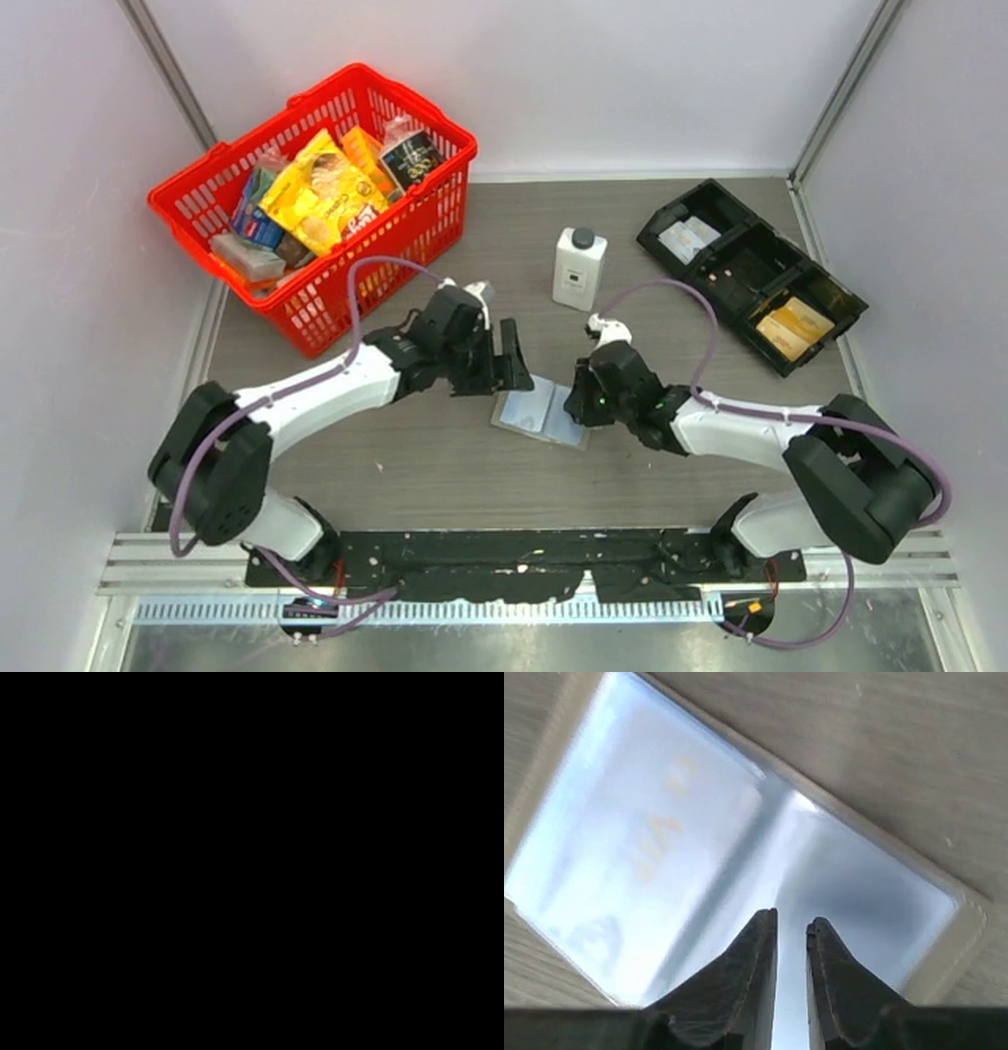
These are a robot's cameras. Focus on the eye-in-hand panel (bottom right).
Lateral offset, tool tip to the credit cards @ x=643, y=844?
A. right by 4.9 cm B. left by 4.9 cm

B. left by 4.9 cm

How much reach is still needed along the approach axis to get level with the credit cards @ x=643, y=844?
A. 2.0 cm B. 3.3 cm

B. 3.3 cm

